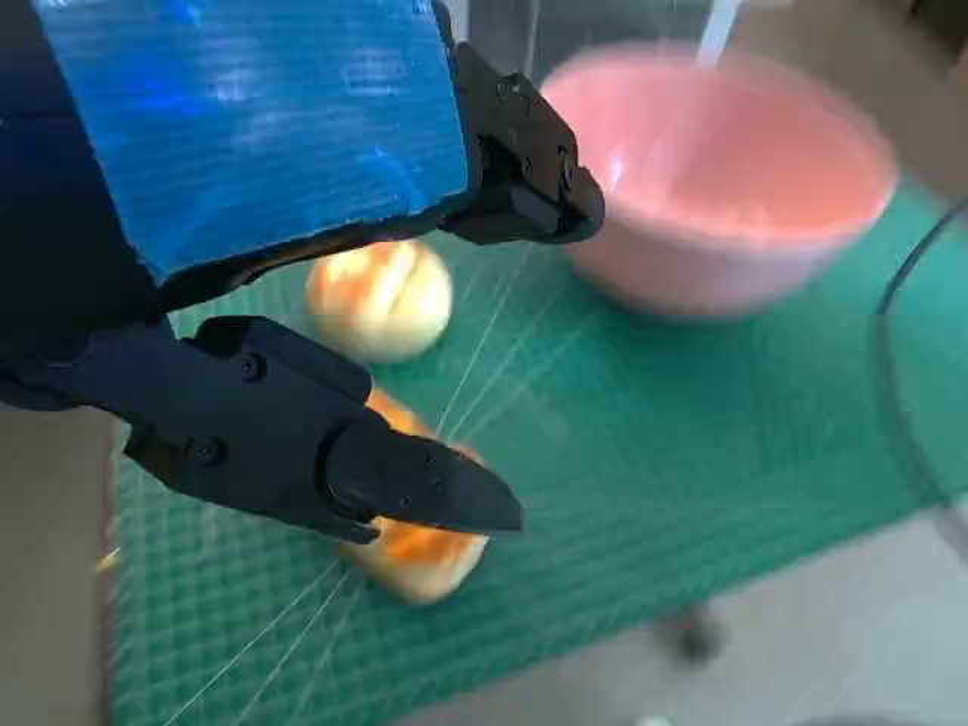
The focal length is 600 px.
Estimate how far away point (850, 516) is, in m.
0.293
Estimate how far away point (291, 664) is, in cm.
23.4
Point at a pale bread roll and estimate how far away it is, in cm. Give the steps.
Position in the image: (381, 298)
Opposite edges: (316, 320), (450, 285)
Span in pixels = √((450 - 316)² + (320 - 285)²) = 138 px
Actual span ≈ 7.4 cm
Depth = focal length · actual span / span in pixels = 600 · 7.4 / 138 = 32.2 cm
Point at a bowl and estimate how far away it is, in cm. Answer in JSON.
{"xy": [741, 174], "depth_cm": 39.7}
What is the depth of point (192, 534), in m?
0.263
